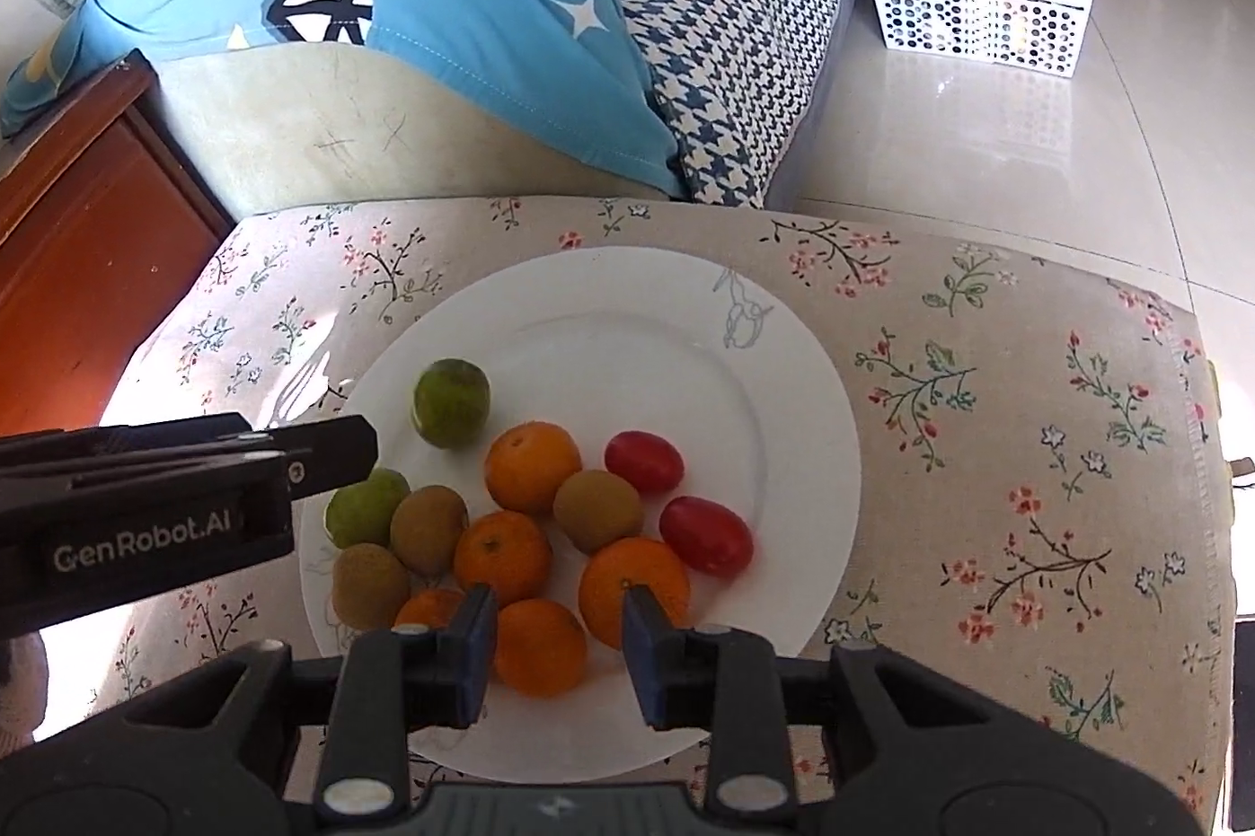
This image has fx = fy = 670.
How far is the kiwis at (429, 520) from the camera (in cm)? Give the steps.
True span: about 3.1 cm
Endpoints: (411, 570), (443, 486)
Span in the image = sqrt((443 - 411)^2 + (570 - 486)^2) = 90 px
Depth = focal length * true span / span in the image = 670 * 3.1 / 90 = 23.1 cm
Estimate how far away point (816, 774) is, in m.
0.16
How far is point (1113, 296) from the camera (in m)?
0.20
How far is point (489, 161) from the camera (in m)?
0.31
